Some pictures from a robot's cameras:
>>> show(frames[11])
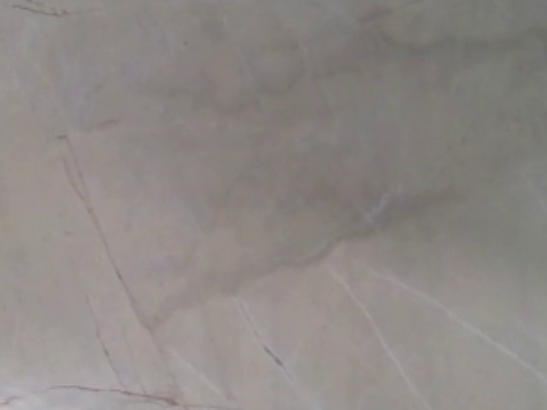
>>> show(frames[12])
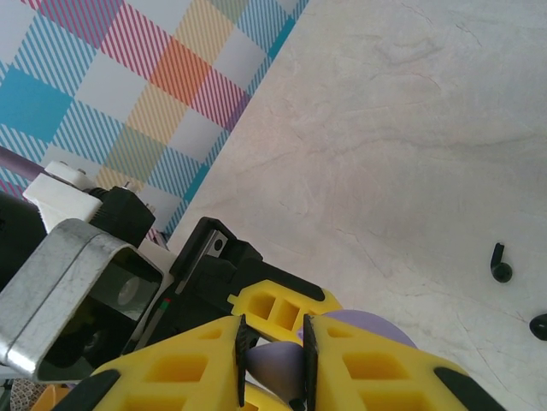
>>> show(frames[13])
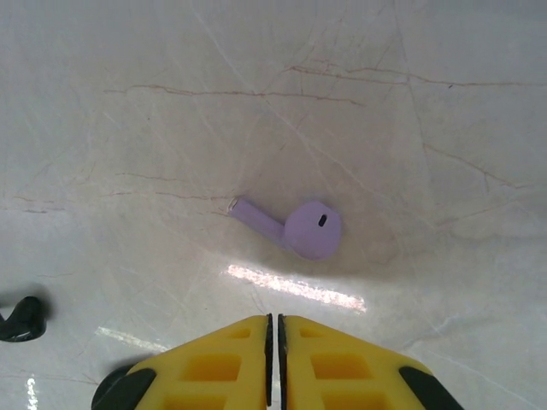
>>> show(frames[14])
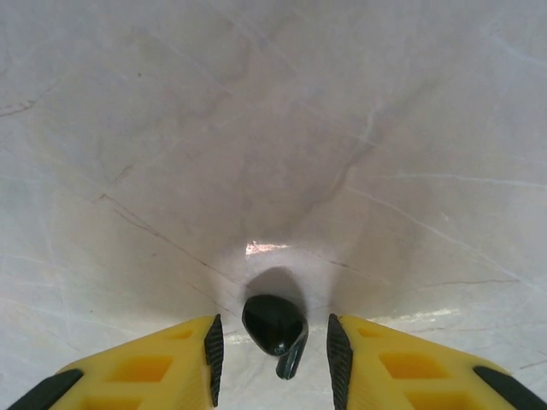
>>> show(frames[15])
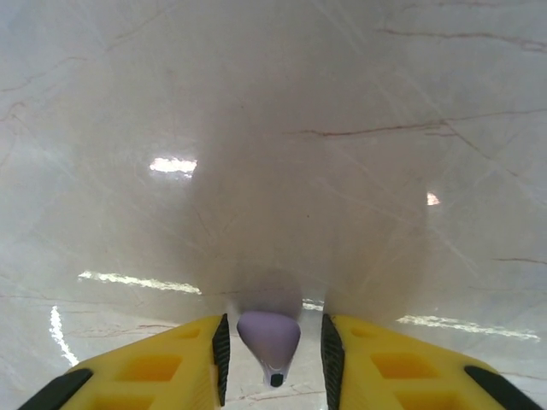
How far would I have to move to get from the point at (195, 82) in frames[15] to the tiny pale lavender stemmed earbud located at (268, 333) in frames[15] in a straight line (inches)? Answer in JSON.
{"estimate_in": 2.4}
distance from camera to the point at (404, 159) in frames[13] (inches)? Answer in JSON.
{"estimate_in": 3.5}
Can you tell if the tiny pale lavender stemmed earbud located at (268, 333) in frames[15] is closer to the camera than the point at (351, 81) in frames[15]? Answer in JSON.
{"estimate": false}
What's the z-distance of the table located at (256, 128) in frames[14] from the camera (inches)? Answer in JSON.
{"estimate_in": 2.8}
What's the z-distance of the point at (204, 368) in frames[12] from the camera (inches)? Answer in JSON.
{"estimate_in": 2.7}
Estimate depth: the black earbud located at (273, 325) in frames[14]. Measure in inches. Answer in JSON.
{"estimate_in": 3.4}
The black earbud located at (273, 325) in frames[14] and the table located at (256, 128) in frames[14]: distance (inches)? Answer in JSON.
{"estimate_in": 2.0}
